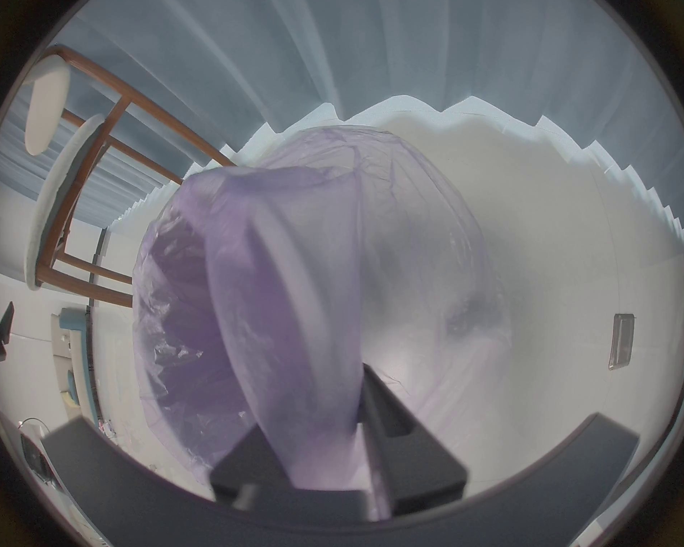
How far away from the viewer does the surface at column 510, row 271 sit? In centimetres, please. About 24.3 centimetres
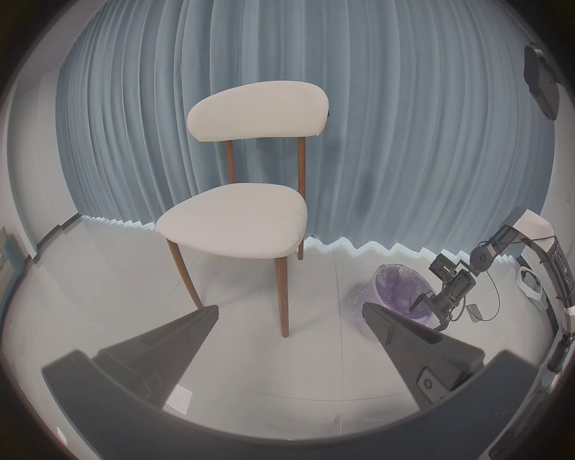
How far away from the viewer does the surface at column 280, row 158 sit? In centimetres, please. About 71.7 centimetres
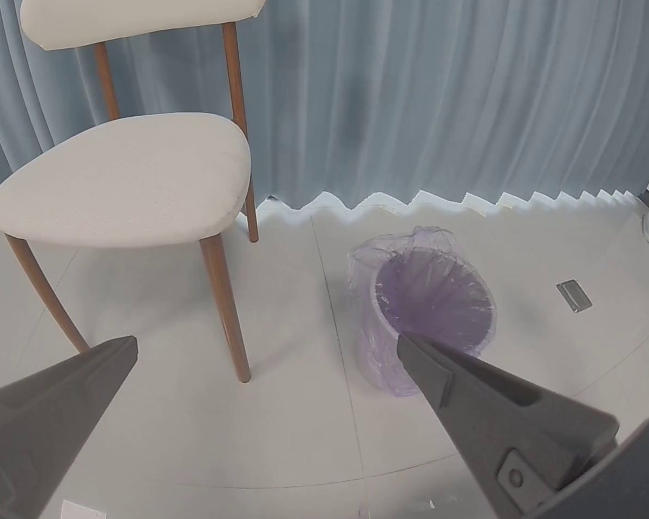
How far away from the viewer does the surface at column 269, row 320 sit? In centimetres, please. About 66.7 centimetres
